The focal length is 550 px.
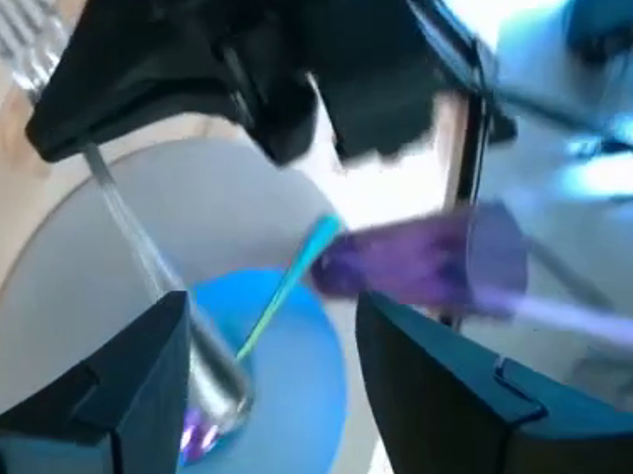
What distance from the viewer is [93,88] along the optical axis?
0.191m

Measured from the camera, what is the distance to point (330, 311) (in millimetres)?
510

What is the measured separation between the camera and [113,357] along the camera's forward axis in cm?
7.2

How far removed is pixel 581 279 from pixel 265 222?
3.187 metres

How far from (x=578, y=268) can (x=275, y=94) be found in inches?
132.06

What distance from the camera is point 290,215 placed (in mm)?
483

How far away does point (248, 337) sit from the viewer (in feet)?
1.271

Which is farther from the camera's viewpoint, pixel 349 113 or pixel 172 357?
pixel 349 113

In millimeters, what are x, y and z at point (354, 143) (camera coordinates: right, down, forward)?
(13, -34, 200)

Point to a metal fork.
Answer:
(133,244)

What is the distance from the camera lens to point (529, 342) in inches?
108.83

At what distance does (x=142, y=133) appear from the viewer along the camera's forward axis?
0.381 metres

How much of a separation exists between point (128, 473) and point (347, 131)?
153mm

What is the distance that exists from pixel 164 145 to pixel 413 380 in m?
0.347

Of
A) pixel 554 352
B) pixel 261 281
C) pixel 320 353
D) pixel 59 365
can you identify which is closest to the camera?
pixel 59 365

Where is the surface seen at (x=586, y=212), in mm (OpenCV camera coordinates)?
(1528, -144, 3384)

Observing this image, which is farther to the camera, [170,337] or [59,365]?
[59,365]

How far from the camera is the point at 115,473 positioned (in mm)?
55
